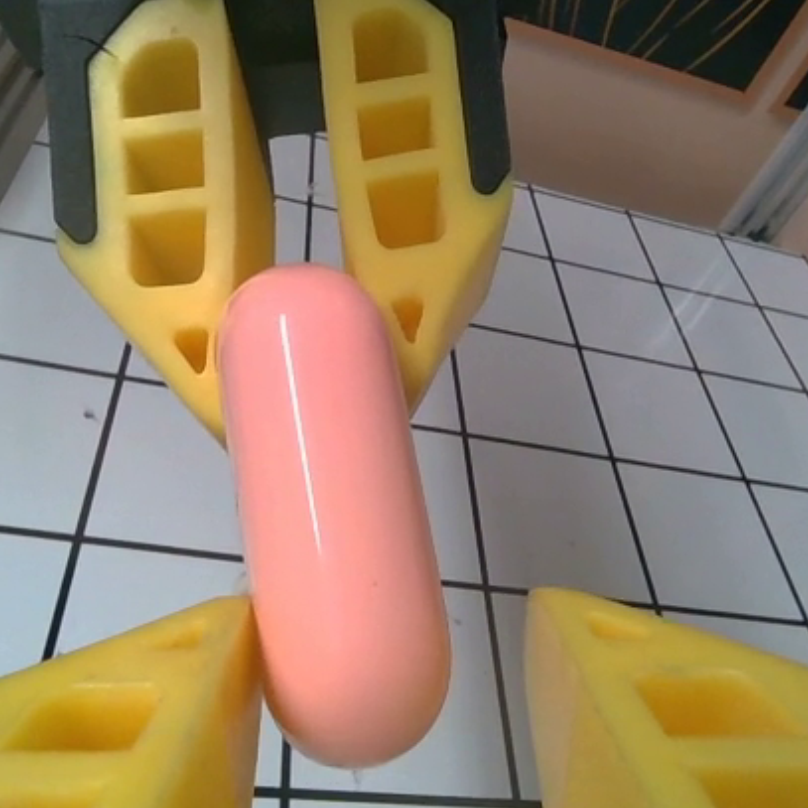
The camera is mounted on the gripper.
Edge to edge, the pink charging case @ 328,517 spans 21 millimeters.
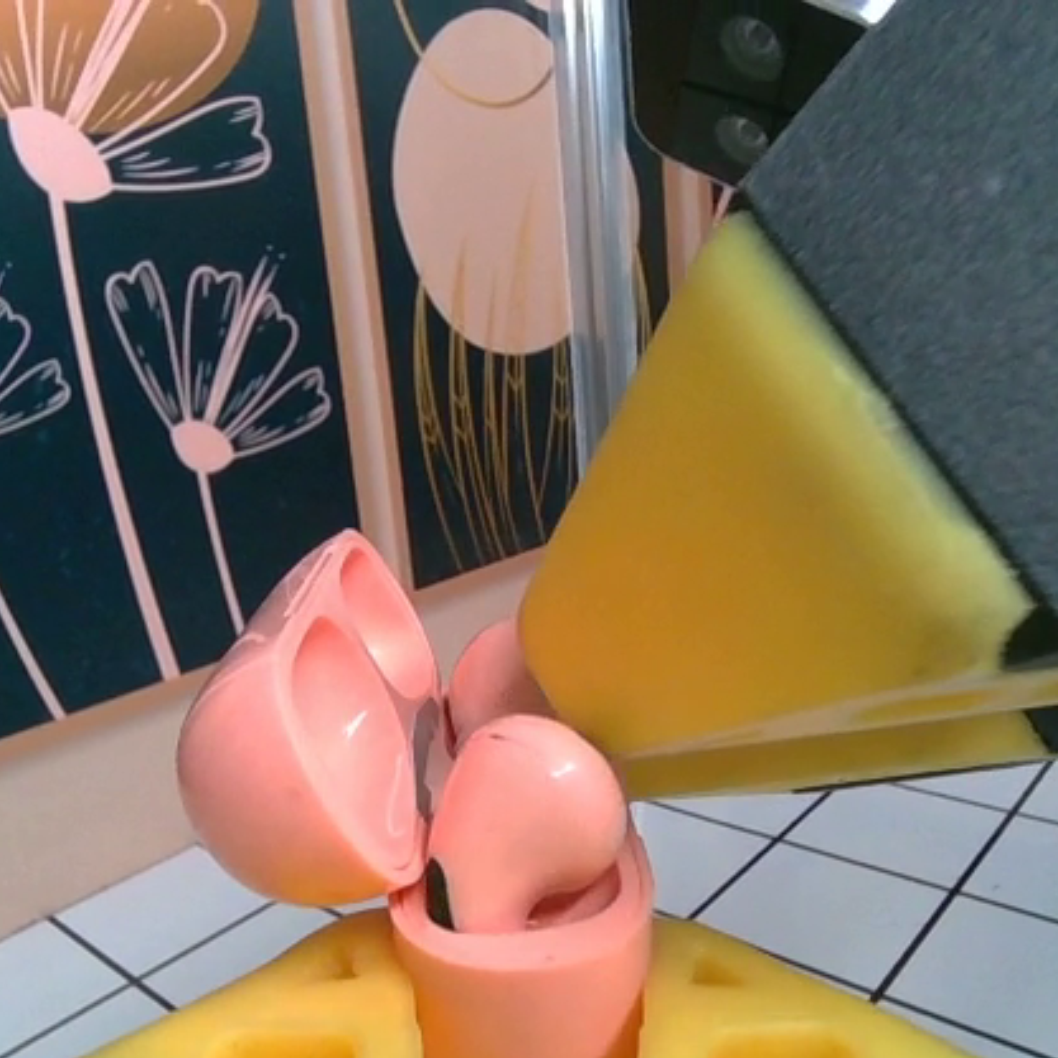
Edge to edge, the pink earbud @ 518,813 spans 15 millimeters.
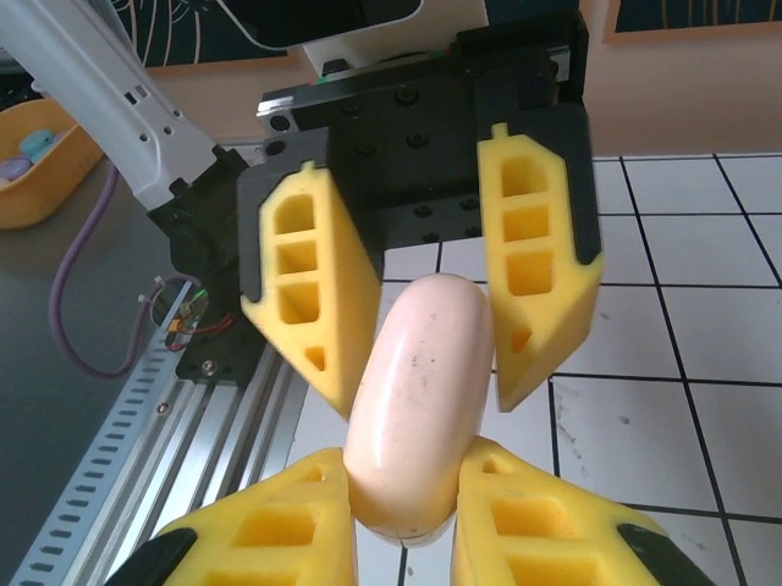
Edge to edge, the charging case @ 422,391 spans 22 millimeters.
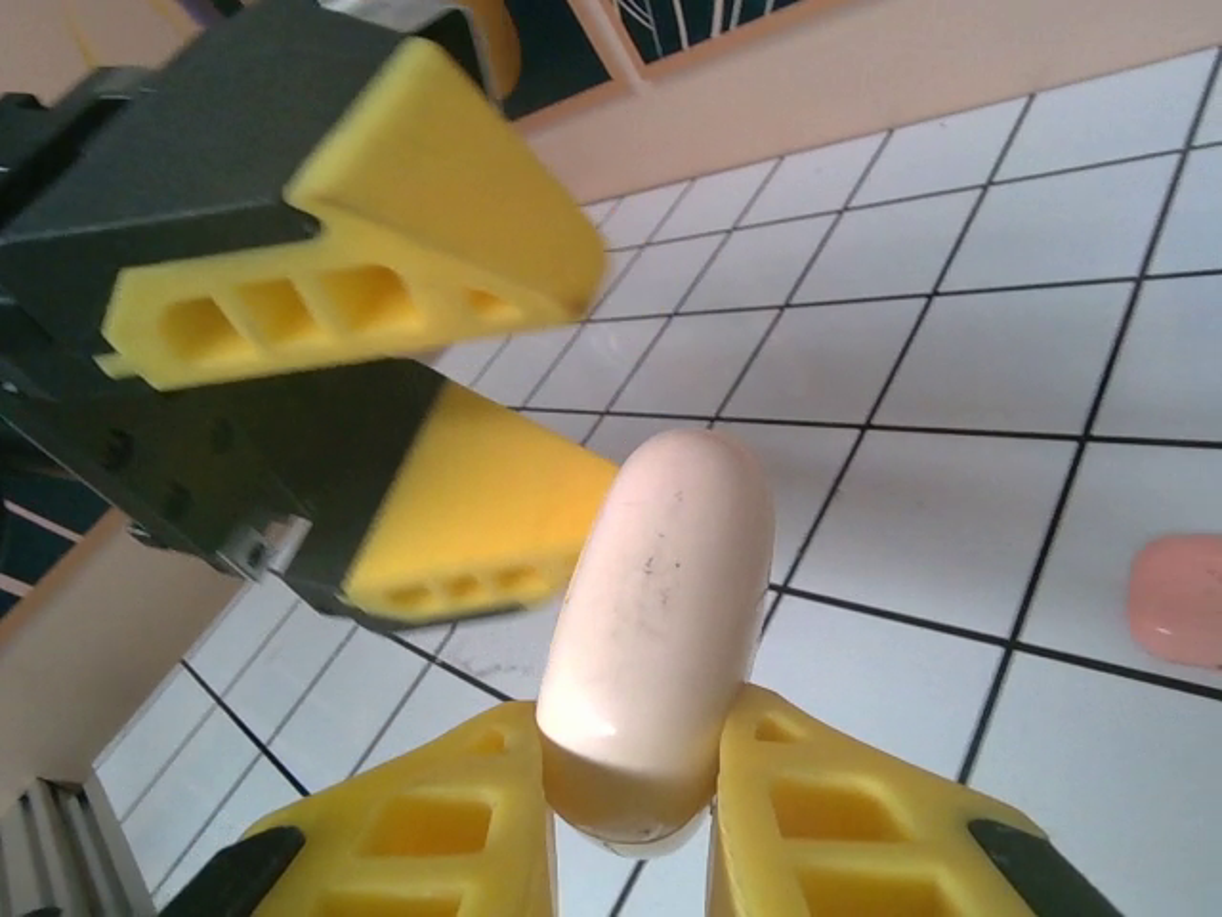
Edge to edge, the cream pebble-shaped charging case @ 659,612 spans 22 millimeters.
